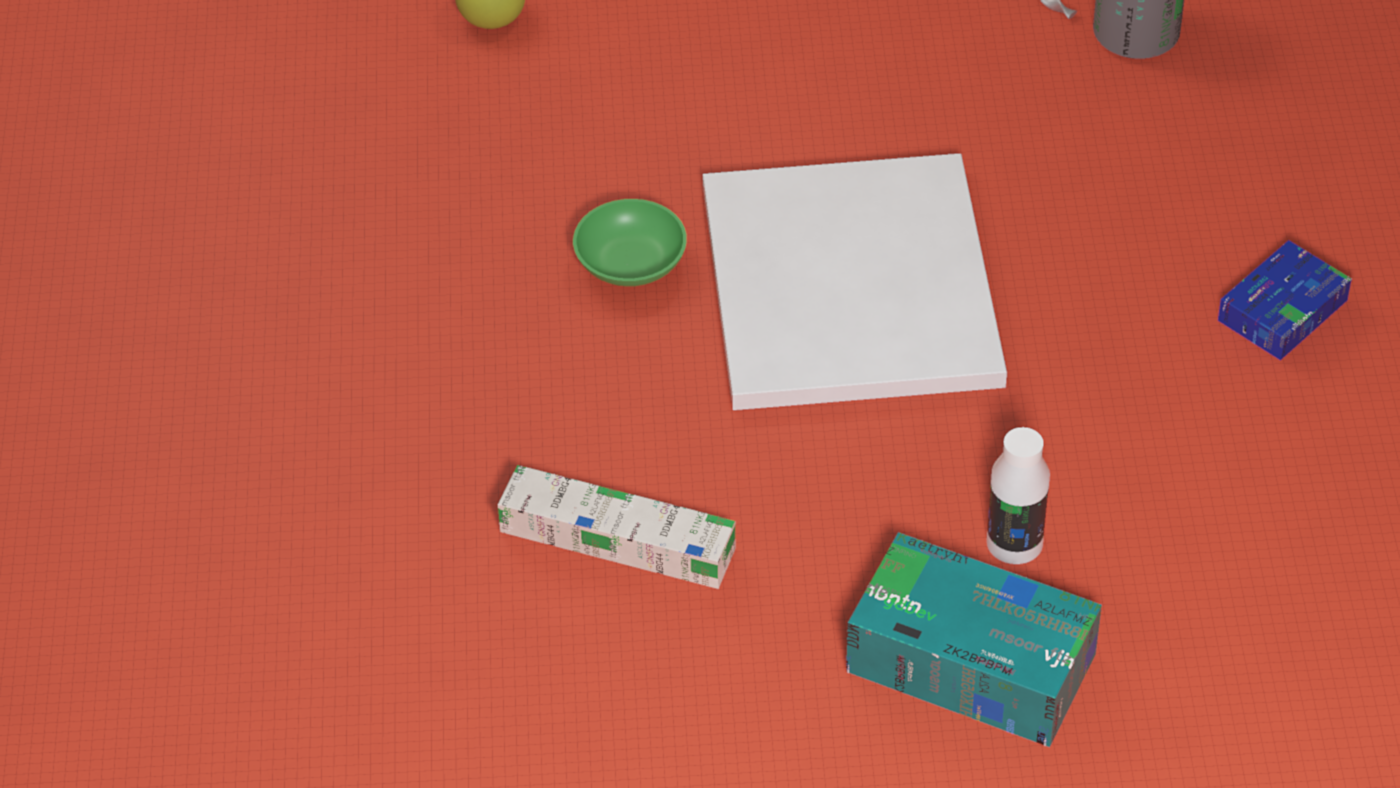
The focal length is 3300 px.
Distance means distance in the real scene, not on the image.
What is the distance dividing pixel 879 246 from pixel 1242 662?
50.7 cm

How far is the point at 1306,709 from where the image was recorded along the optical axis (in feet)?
8.32

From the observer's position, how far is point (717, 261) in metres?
2.83

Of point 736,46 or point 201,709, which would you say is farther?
point 736,46

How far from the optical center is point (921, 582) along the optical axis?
254.1 cm

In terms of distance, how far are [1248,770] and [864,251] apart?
594 millimetres

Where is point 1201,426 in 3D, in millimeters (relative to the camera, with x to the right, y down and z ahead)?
(414, 27, 2725)

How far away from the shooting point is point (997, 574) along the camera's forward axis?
2.54m

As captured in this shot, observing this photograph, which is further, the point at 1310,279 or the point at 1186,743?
the point at 1310,279

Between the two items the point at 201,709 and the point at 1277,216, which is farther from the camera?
the point at 1277,216

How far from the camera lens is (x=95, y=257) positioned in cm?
287.3

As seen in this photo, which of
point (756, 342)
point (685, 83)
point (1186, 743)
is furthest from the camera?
point (685, 83)

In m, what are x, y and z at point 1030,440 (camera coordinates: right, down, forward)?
(0.256, 0.036, 2.557)

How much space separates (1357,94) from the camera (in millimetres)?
2980

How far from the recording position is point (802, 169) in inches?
114.18

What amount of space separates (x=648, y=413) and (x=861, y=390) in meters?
0.18

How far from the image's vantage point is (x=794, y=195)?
9.447 ft

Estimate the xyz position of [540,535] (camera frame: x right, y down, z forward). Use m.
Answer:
(-0.128, 0.113, 2.649)

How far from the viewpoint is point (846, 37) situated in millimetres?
3041

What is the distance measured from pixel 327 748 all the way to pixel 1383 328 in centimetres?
96.0

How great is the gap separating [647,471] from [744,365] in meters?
0.13

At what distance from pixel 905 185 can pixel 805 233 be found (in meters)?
0.10

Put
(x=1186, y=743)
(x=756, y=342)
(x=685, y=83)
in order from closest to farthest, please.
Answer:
(x=1186, y=743), (x=756, y=342), (x=685, y=83)
